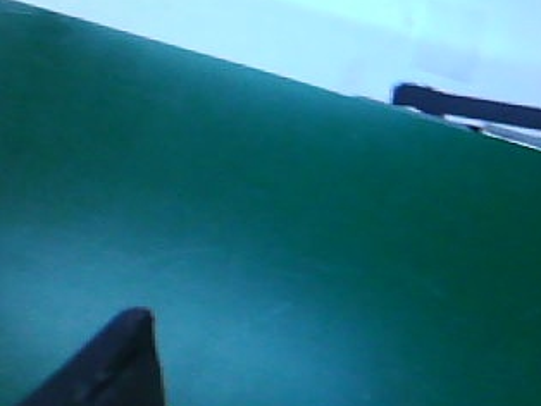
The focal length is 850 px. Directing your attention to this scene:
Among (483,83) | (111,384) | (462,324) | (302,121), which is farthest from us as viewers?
(483,83)

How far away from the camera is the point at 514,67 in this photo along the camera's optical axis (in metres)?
0.395

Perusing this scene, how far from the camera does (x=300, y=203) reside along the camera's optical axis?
1.002 feet

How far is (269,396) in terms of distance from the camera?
11.19 inches

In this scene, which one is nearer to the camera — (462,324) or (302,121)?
(462,324)

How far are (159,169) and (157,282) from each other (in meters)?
0.042

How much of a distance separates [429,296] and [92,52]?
6.17 inches

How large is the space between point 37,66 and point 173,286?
0.102 m

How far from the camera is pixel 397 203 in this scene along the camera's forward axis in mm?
303

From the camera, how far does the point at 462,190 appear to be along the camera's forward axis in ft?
0.994

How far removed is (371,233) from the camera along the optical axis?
0.300m

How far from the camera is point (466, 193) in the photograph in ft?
0.992

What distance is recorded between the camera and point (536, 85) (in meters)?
0.391

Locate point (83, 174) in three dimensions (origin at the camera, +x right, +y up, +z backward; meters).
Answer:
(-0.067, 0.011, -0.314)

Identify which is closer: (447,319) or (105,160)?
(447,319)

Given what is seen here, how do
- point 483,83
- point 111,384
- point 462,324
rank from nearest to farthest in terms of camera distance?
point 111,384 < point 462,324 < point 483,83

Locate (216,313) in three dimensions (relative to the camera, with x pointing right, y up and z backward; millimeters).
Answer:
(-18, -37, -294)

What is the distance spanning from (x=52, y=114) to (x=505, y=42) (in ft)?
0.701

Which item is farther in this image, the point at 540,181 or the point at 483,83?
the point at 483,83

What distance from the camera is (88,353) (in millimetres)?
101

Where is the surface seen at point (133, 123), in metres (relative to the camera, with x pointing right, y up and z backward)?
(-0.050, 0.030, -0.319)

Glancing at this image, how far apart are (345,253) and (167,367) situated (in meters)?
0.070

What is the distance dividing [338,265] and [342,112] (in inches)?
2.30
